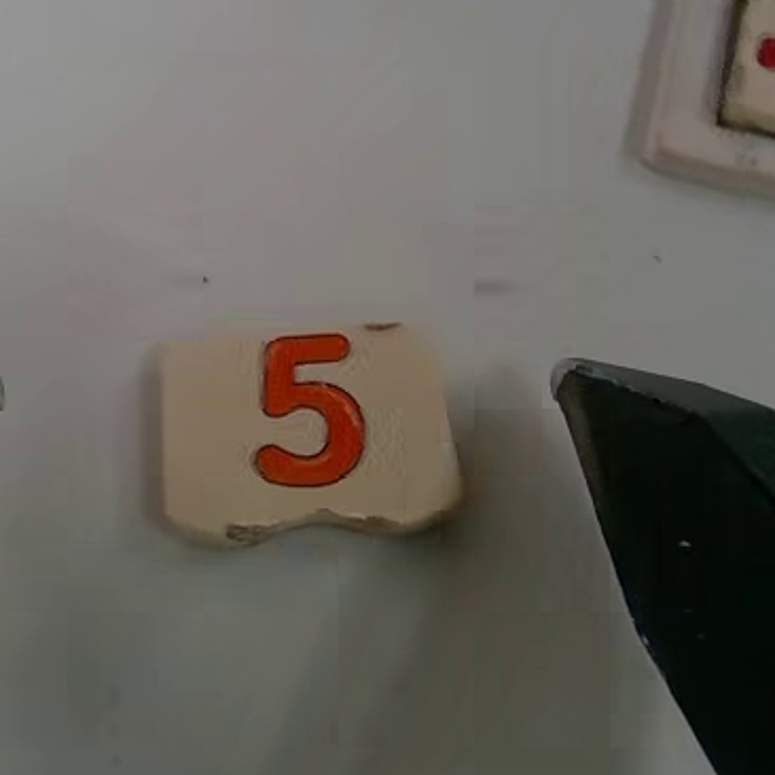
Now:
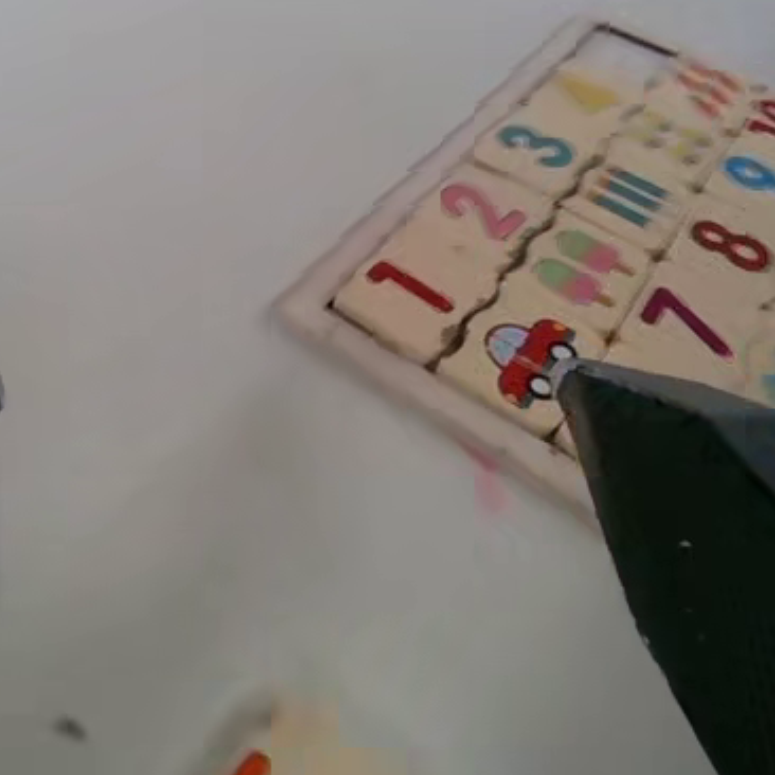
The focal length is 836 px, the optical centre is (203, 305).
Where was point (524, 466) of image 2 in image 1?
out of view
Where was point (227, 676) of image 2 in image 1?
out of view
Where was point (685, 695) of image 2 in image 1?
on the gripper
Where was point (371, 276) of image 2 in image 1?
[764, 62]
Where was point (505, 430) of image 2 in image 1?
out of view
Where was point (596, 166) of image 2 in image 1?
out of view
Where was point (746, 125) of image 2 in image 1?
out of view
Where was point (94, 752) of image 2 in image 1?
out of view
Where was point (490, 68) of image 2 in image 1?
out of view
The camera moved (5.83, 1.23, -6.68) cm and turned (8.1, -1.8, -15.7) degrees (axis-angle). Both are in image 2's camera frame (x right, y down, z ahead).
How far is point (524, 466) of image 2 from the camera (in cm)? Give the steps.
In image 1: out of view, so can't triangulate
Depth by eye ≈ 16.9 cm
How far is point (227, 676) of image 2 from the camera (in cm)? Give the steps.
In image 1: out of view, so can't triangulate
Depth by eye ≈ 13.7 cm
